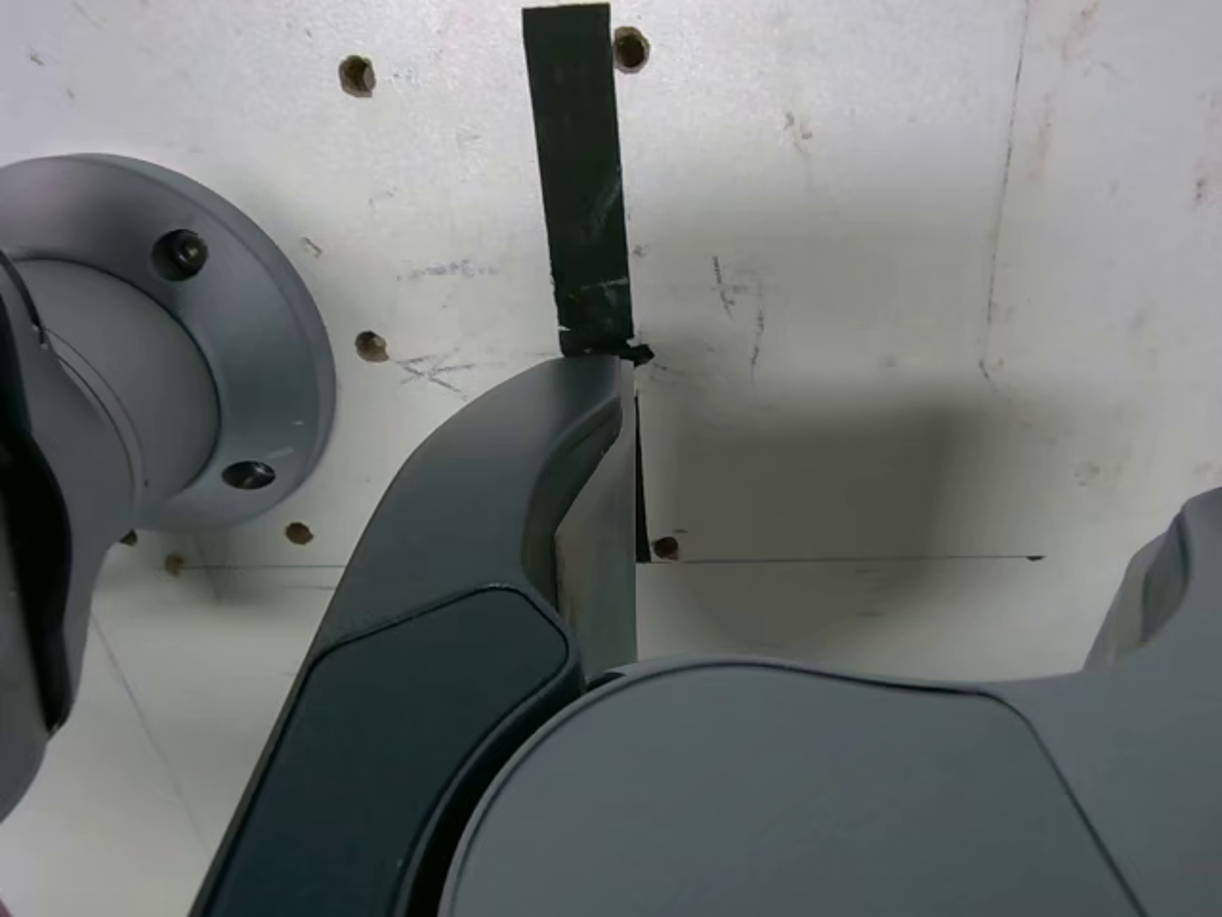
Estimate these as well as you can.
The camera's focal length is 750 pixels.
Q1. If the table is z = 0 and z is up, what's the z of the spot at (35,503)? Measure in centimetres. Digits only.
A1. 8

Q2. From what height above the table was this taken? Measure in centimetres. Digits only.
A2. 19

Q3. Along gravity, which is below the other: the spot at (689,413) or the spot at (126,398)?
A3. spot at (689,413)

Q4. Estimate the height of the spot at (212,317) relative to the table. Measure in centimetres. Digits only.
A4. 2

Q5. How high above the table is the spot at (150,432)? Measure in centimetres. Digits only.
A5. 5

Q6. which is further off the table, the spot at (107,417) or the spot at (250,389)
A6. spot at (107,417)

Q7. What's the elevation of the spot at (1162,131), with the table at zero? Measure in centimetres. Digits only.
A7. 0

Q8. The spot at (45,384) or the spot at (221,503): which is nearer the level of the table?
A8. spot at (221,503)

